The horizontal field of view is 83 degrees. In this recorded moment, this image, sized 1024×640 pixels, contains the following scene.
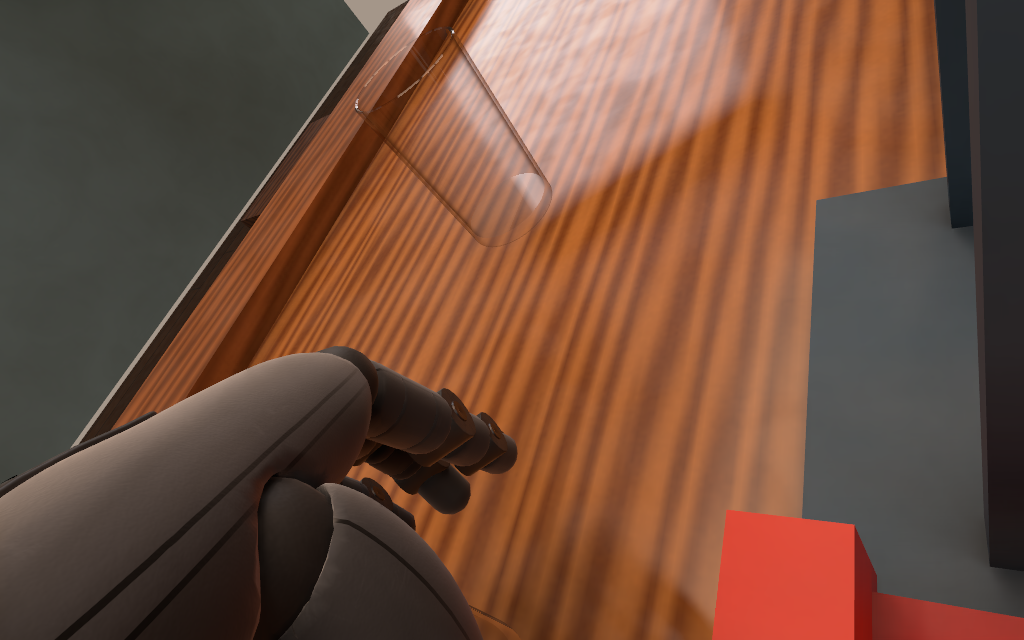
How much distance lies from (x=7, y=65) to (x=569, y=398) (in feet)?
14.143

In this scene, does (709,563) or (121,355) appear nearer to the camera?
(709,563)

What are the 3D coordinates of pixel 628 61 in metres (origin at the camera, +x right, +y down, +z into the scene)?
(0.089, -0.198, 0.443)

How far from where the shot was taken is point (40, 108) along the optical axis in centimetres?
330.5

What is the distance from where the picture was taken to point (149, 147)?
375.2cm

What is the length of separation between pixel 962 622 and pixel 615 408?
17.2 centimetres

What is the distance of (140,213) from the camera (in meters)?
3.679

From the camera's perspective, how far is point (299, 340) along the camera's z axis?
18.44 inches

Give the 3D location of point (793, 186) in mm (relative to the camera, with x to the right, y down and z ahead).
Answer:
(138, -65, 283)

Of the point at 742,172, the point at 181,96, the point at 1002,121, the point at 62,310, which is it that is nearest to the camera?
the point at 1002,121

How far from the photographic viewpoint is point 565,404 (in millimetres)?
281

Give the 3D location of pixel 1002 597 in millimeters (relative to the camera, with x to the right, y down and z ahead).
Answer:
(110, 62, 130)

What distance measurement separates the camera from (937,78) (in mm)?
274

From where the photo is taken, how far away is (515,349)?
1.059ft

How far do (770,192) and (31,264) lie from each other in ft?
13.330

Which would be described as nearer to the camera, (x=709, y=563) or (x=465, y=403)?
(x=709, y=563)

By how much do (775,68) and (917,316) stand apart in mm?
225

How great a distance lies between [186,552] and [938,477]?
6.71 inches

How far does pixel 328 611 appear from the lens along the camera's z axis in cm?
7.5

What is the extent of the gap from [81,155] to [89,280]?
0.749m

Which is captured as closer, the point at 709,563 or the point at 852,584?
the point at 852,584

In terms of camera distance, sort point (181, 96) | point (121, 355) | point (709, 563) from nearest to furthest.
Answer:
1. point (709, 563)
2. point (121, 355)
3. point (181, 96)

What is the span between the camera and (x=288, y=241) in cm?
53.1
